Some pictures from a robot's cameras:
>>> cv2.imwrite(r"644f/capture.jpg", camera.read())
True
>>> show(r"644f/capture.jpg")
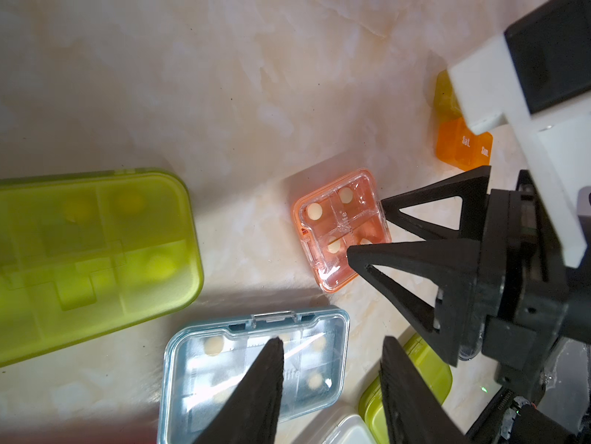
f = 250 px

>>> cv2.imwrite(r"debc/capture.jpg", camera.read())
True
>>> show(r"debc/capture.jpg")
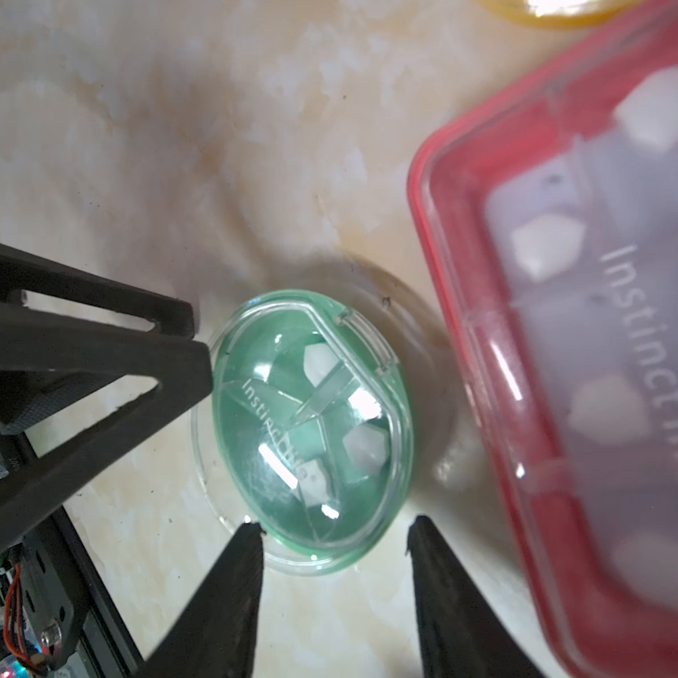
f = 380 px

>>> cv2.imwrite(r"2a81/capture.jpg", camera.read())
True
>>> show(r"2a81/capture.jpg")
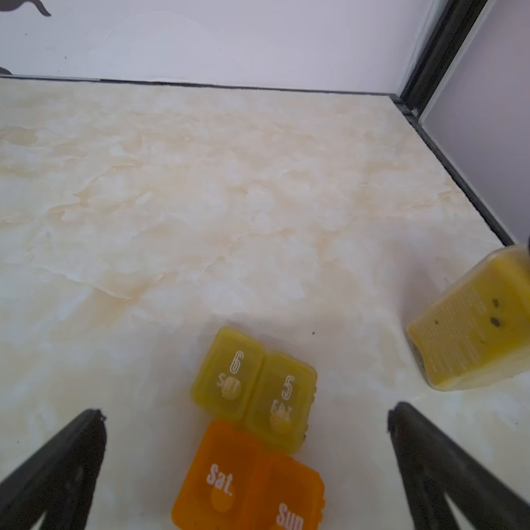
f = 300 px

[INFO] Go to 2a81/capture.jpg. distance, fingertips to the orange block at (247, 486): 2.4in.
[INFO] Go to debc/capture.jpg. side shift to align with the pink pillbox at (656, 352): 2.7in right.
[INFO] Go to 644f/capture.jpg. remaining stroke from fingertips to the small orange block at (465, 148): 7.1in.
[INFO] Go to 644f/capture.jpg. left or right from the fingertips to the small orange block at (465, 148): Right.
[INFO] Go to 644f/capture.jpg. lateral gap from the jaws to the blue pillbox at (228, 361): 2.3in left.
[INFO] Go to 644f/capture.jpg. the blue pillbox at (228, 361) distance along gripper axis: 1.3in.
